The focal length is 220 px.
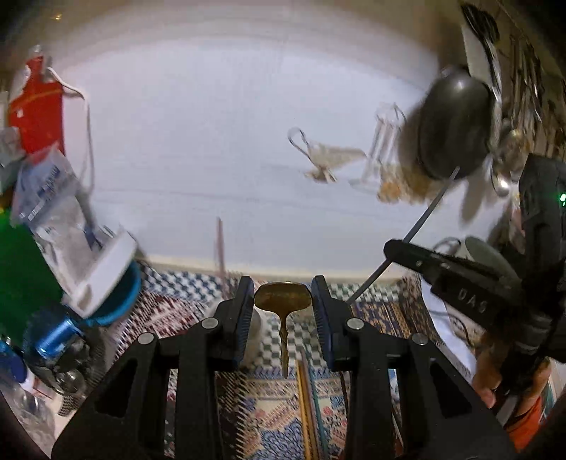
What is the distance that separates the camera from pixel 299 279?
0.46 m

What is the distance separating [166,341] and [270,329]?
343 mm

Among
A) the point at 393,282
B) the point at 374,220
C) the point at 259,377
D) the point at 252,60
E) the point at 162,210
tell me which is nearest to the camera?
the point at 252,60

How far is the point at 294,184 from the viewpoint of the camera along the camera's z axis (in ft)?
1.17

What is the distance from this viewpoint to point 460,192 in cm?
38.9

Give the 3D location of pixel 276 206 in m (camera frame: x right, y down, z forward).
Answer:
(-0.012, -0.038, 0.375)

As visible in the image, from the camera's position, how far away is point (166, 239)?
39.1cm

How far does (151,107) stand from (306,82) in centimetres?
23.8

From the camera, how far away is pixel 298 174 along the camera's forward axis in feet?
1.13

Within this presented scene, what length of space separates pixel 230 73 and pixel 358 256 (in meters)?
0.43

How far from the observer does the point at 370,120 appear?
0.30m

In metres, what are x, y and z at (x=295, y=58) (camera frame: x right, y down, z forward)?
(0.018, -0.239, 0.239)

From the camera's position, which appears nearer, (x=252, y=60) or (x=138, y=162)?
(x=252, y=60)

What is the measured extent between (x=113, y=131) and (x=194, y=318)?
0.37 m

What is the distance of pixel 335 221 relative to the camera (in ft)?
1.32

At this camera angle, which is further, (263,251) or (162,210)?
(263,251)

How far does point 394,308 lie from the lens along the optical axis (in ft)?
1.54

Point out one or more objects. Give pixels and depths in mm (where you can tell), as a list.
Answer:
- patterned cloth [269, 417]
- stick [425, 219]
- brass spoon [283, 300]: 122 mm
